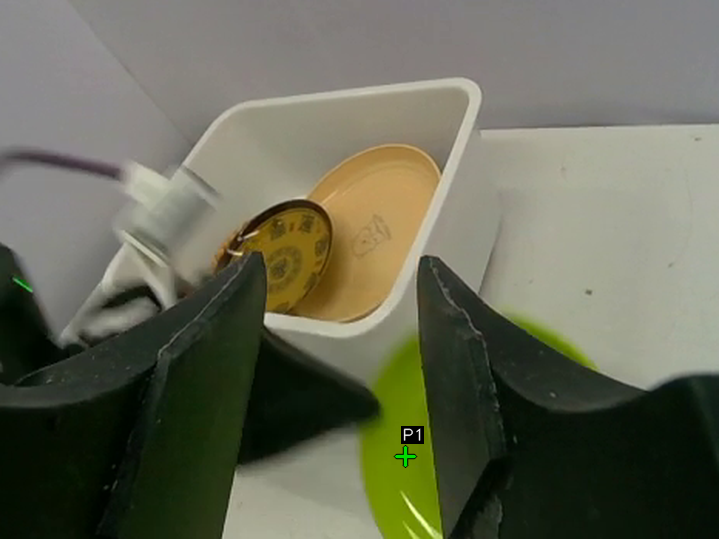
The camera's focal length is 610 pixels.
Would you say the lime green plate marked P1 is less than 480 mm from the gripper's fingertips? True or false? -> True.
